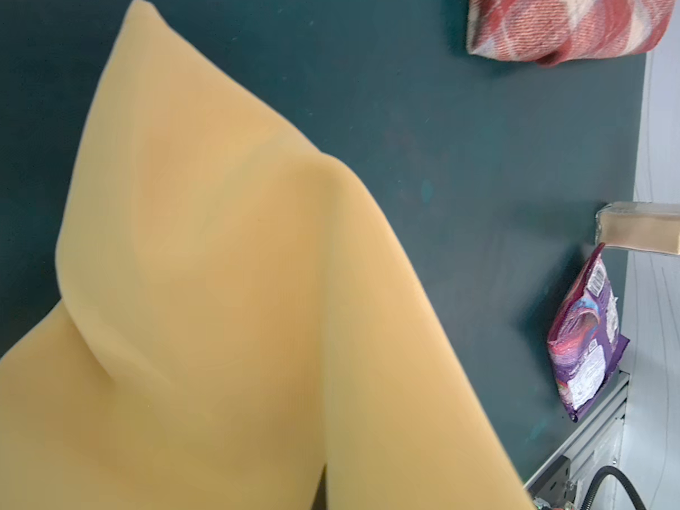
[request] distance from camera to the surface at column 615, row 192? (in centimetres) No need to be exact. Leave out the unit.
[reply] 44
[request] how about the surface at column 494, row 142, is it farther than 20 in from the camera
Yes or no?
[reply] no
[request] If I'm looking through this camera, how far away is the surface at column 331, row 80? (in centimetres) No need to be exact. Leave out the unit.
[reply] 21
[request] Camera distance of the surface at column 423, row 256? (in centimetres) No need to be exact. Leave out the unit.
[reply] 27
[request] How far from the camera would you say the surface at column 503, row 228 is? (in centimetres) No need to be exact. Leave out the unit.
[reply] 32
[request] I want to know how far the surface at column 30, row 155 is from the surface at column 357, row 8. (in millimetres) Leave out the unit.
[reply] 168
